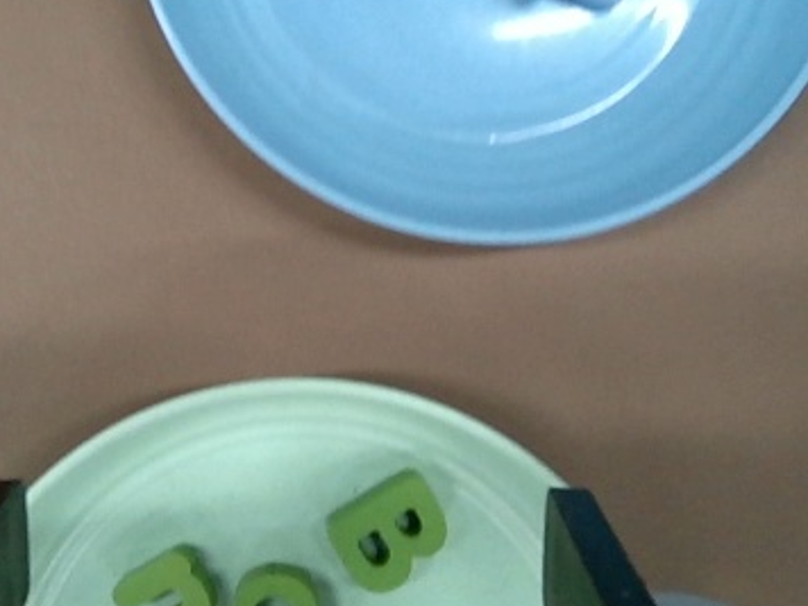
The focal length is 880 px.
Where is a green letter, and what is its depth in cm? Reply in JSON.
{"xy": [393, 525], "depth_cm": 24.1}
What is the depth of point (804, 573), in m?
0.26
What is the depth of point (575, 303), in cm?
25.6
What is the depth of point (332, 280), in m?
0.26
